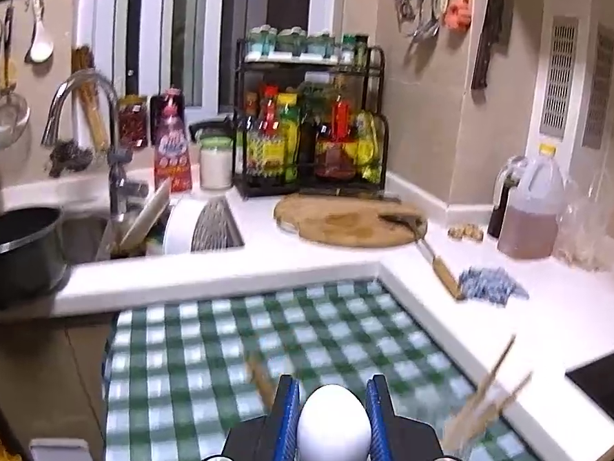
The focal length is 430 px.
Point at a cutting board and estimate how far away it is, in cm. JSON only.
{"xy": [348, 222], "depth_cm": 90.6}
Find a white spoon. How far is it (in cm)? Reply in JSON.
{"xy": [334, 439], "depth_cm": 10.1}
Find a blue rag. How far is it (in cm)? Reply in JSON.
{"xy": [493, 284], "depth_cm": 67.6}
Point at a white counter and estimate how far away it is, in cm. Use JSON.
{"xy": [561, 315], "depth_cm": 65.1}
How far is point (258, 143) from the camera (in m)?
1.024
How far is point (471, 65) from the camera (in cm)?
78.2
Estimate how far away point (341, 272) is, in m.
0.781
